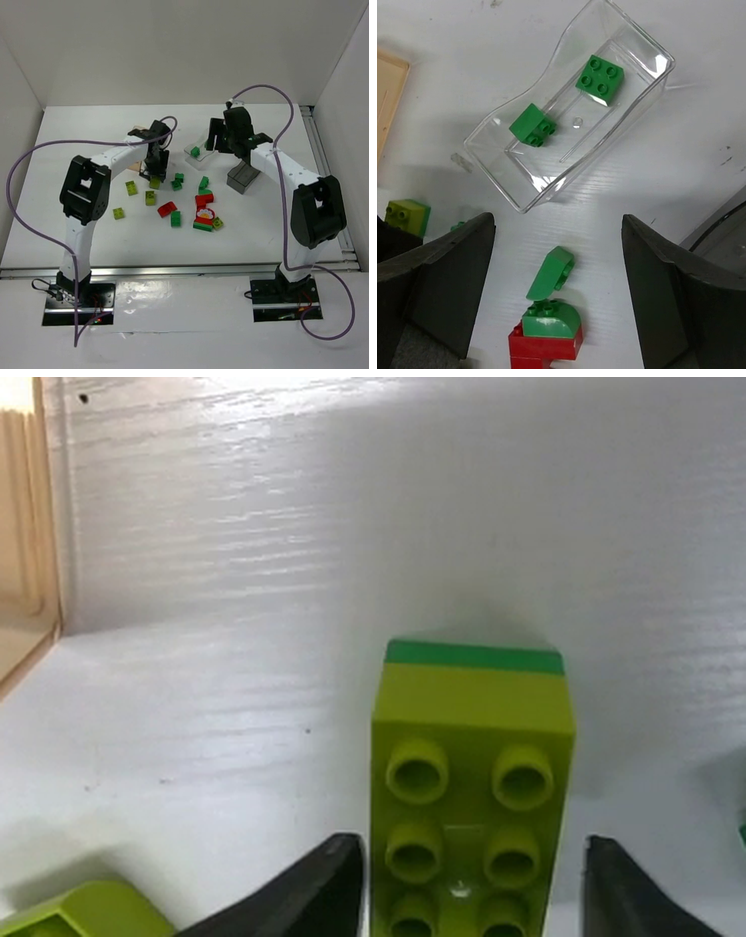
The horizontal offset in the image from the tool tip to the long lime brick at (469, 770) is 3 millimeters to the right.
